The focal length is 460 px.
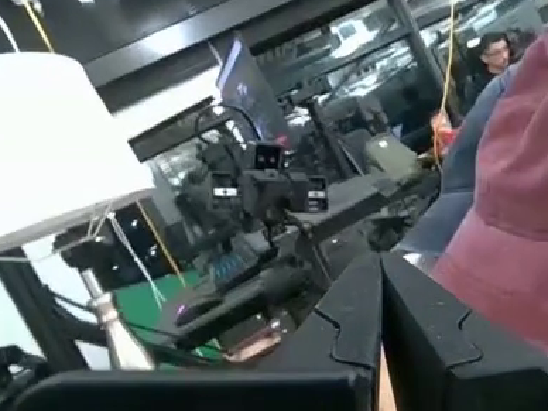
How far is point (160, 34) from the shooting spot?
3675 mm

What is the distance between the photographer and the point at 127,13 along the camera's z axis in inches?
143.60

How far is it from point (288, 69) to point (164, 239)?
1.74m

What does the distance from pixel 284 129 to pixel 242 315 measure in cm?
49.2

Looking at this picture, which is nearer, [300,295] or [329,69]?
[300,295]

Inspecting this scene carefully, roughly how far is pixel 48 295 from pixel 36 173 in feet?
0.92

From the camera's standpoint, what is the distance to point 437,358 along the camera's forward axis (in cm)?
6.1

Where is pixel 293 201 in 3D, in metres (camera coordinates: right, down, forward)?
(0.030, -0.006, 0.655)

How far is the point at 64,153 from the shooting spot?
0.60m

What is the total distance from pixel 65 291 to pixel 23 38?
3567 millimetres

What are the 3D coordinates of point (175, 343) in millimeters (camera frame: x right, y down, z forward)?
(-225, 325, 1131)

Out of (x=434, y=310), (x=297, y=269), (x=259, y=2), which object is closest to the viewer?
(x=434, y=310)

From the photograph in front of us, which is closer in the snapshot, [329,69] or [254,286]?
[254,286]

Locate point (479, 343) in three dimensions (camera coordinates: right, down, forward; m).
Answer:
(0.028, 0.019, 0.060)

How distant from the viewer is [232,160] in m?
0.72

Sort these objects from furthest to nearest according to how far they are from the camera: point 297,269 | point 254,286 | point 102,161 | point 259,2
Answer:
point 259,2 > point 254,286 > point 297,269 > point 102,161

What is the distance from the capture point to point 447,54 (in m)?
3.83

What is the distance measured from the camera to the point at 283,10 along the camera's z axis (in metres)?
3.73

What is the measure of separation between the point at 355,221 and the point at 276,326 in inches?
14.50

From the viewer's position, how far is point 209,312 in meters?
1.16

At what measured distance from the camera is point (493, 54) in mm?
3198

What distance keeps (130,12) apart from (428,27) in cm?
244.5

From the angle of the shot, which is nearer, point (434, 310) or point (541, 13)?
point (434, 310)
